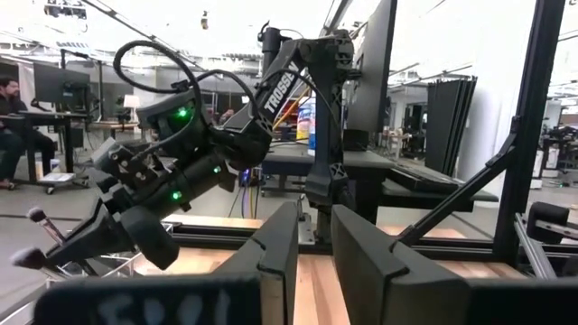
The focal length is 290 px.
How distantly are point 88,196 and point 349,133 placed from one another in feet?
10.822

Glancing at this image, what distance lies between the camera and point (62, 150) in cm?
355.3

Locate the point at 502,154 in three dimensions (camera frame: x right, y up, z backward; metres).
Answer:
(0.403, 0.020, -0.553)

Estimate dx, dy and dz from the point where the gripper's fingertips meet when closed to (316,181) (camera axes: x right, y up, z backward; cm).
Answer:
(3.8, -1.3, -46.4)

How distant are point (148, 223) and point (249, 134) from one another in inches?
7.23

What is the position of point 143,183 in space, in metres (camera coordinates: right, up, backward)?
(-0.164, -0.020, -0.321)

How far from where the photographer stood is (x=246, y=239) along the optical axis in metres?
0.591

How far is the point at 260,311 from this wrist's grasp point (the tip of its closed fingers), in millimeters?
74

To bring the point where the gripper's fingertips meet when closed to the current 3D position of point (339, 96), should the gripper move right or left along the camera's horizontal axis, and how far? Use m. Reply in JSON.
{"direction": "right", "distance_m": 0.078}

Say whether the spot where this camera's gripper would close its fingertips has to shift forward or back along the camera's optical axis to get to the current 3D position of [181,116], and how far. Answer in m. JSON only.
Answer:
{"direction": "forward", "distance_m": 0.240}

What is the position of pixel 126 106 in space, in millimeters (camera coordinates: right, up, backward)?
(-2482, 892, -4371)

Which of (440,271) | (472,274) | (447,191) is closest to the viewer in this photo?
(440,271)

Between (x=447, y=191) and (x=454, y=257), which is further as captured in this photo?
(x=447, y=191)

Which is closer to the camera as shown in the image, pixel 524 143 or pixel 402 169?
pixel 524 143

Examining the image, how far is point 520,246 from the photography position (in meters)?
0.569

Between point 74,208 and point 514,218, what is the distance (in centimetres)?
340.8

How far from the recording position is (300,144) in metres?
1.134

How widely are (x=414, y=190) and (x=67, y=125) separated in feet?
13.374

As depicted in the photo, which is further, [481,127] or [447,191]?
[481,127]

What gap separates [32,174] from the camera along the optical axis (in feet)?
10.886

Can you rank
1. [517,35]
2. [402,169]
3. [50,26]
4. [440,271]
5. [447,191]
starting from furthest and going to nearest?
[50,26], [517,35], [402,169], [447,191], [440,271]

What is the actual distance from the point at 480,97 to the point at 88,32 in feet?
18.350

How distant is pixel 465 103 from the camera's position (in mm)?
3522

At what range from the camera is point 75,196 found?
3212 millimetres

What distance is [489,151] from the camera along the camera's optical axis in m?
3.438

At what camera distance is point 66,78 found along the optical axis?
337.1 centimetres

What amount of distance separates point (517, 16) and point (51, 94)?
5.309 metres
